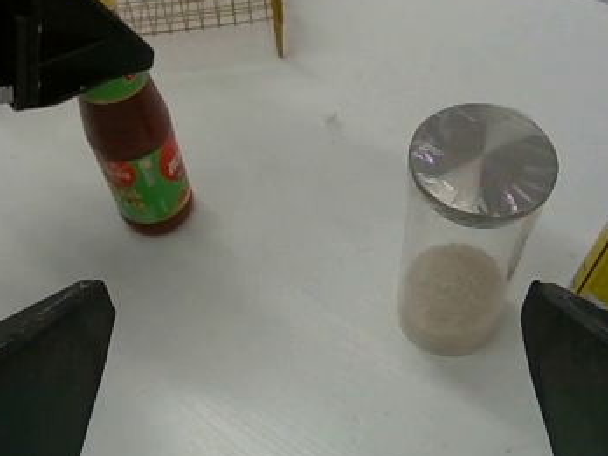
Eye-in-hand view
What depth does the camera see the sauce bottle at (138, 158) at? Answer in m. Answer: 0.415m, roughly.
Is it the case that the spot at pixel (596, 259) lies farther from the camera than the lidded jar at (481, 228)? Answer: yes
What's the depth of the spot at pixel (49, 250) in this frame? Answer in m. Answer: Around 0.481m.
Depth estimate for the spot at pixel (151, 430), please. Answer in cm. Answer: 40.5cm from the camera.
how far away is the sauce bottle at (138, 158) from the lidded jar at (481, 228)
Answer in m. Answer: Around 0.213m, point to point.
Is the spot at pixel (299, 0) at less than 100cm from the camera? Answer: yes
